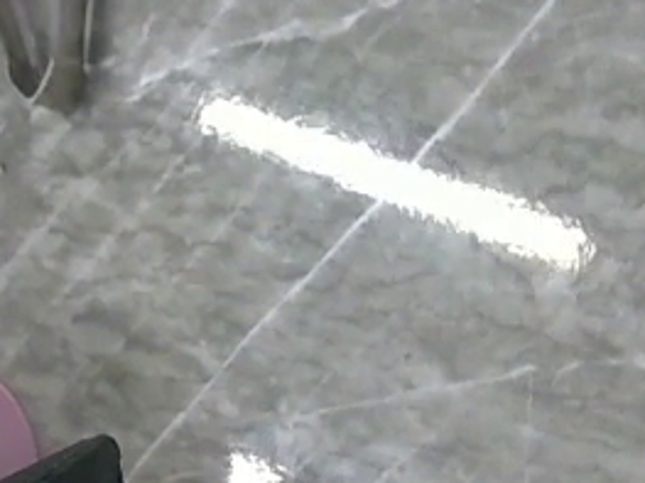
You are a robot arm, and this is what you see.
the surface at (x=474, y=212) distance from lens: 0.340 metres
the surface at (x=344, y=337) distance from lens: 0.352 metres
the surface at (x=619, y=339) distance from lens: 0.311 metres
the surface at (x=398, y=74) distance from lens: 0.362 metres
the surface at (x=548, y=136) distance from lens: 0.333 metres
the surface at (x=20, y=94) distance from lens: 0.436 metres
